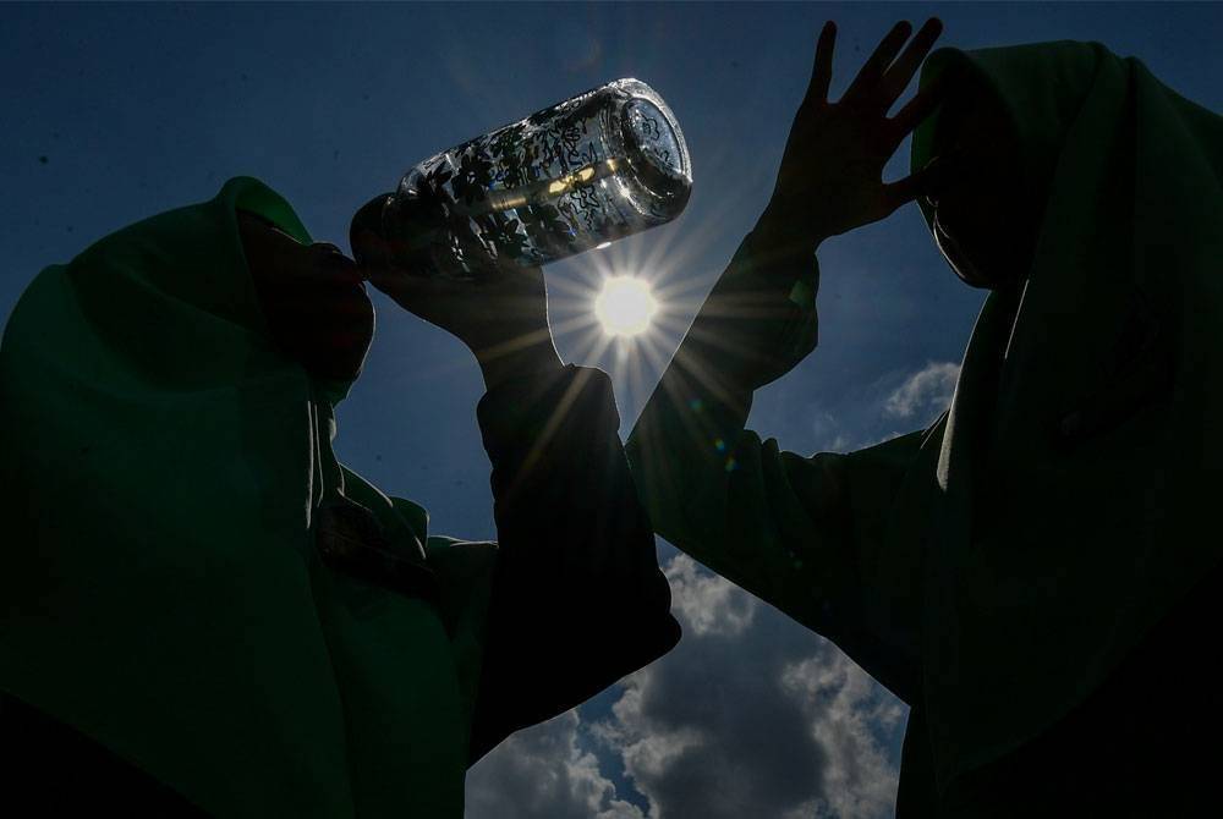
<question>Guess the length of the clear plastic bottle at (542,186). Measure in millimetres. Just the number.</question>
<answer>230</answer>
